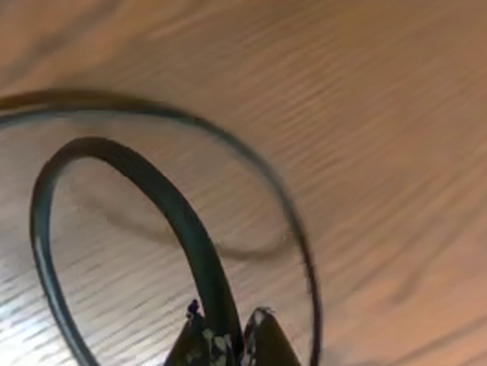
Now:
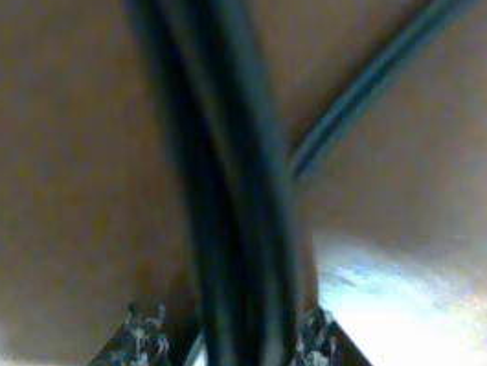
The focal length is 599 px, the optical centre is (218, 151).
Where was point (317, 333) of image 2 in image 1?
on the gripper
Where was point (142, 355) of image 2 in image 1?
on the gripper
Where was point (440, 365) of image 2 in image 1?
out of view
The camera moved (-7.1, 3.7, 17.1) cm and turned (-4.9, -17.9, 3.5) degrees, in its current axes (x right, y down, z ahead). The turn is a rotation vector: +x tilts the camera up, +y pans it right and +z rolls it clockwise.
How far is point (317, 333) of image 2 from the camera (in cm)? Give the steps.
In image 1: it moves with the camera, so can't triangulate
Estimated depth: about 9.2 cm
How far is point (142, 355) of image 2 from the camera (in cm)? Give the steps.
In image 1: it moves with the camera, so can't triangulate
Estimated depth: about 9.1 cm
